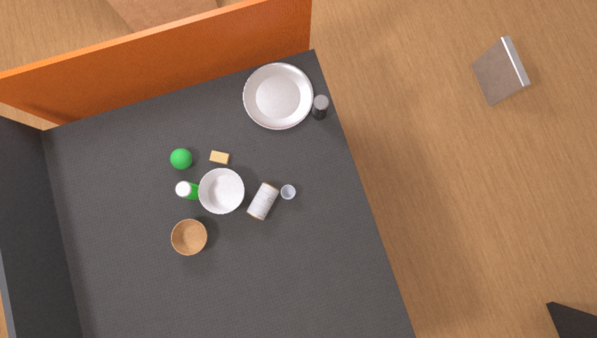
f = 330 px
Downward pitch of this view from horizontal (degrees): 81 degrees
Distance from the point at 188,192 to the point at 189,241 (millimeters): 208 millimeters
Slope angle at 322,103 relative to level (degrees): 0 degrees
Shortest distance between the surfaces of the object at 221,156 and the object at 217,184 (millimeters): 33 millimeters
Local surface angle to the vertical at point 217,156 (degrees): 90 degrees
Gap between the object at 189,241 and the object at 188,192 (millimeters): 69 millimeters
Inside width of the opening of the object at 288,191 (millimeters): 47 millimeters
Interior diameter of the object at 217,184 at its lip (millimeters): 151 millimeters
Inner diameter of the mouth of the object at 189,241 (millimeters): 115 millimeters
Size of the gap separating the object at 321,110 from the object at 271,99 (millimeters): 9 millimeters
